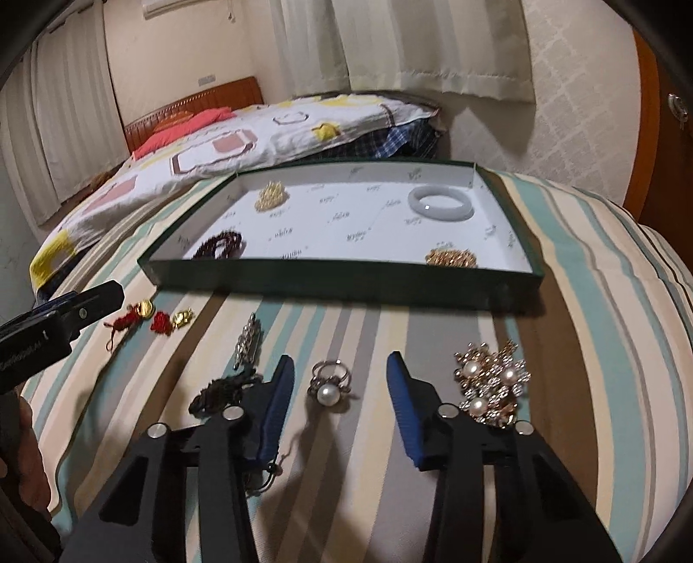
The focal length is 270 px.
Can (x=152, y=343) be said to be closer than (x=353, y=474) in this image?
No

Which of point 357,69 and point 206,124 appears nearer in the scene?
point 357,69

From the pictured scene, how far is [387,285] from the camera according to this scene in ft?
0.51

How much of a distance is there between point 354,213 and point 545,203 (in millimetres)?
243

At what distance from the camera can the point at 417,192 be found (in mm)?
264

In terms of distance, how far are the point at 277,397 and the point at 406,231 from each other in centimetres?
18.5

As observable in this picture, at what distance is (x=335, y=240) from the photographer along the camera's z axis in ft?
0.75

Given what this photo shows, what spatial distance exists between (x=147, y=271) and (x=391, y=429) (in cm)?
24.4

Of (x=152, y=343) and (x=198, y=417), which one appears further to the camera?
(x=152, y=343)

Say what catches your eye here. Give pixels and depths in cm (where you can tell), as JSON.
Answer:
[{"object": "shallow green tray", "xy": [347, 284], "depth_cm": 16.3}, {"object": "pearl ring", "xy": [329, 386]}, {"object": "pale jade bangle", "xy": [440, 202]}, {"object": "striped bedspread", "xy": [584, 269]}, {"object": "dark cord", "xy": [223, 392]}, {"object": "pearl-and-crystal brooch", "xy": [491, 386], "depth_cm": 10.8}]

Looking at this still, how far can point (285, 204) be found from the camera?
0.979ft

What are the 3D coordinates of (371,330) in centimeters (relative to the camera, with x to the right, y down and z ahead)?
(2.0, 2.0, 15.8)

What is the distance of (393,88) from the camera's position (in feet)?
2.46

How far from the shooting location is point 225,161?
58.2 cm

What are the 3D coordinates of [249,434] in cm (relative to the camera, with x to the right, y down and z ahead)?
(-2.7, 4.2, 7.0)

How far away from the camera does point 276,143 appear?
2.089ft

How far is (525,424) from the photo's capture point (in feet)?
0.20

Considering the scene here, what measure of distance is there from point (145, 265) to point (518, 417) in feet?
1.00
